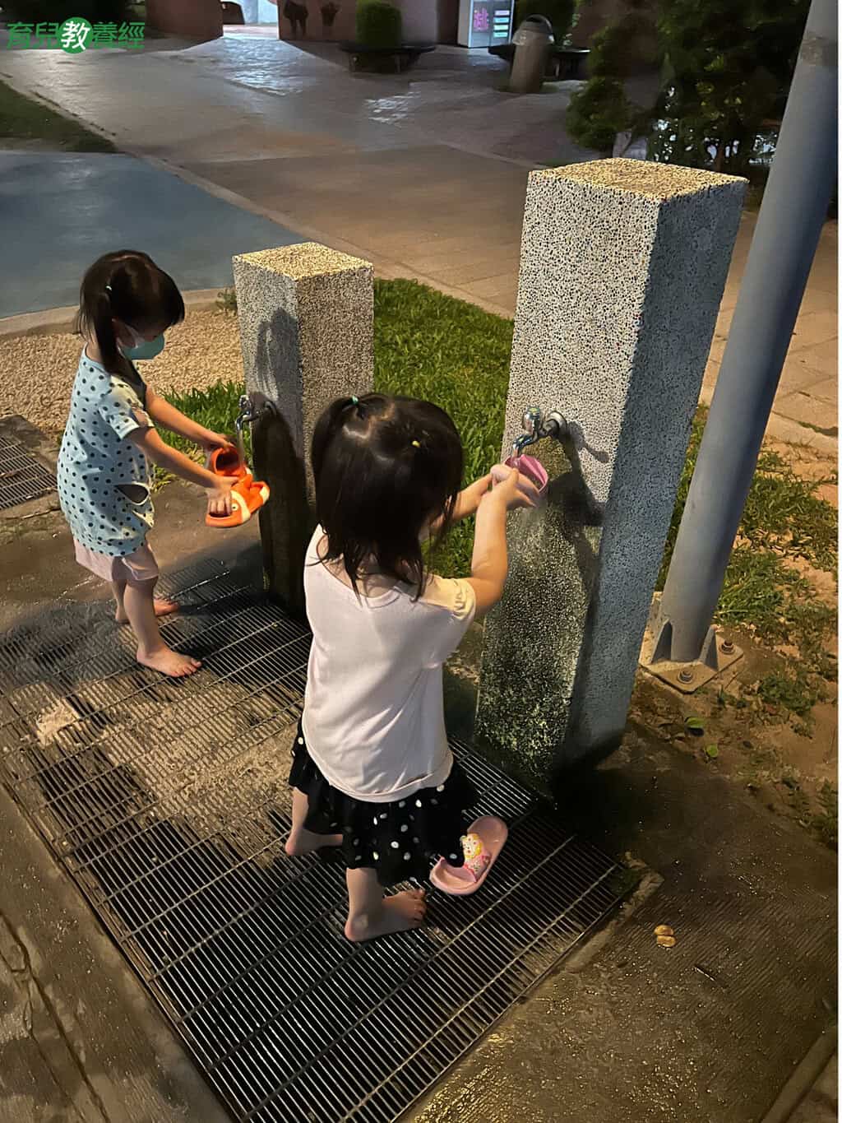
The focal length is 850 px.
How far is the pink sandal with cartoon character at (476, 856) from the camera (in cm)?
232.6
